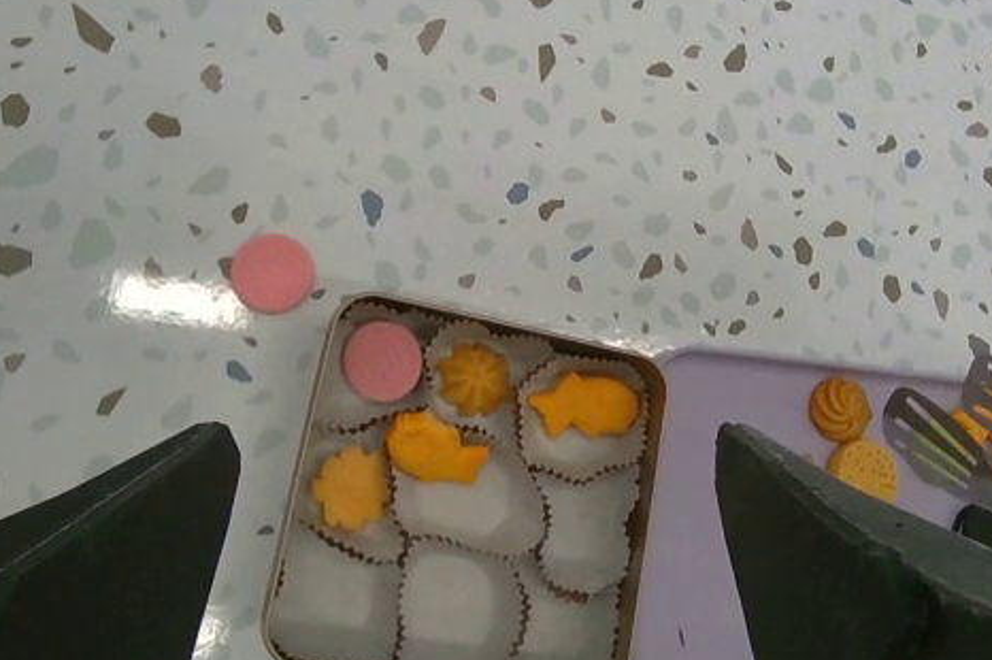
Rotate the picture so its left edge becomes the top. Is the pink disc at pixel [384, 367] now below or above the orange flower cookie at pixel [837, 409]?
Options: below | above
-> above
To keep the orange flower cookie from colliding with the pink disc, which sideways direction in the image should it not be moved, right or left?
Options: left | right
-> left
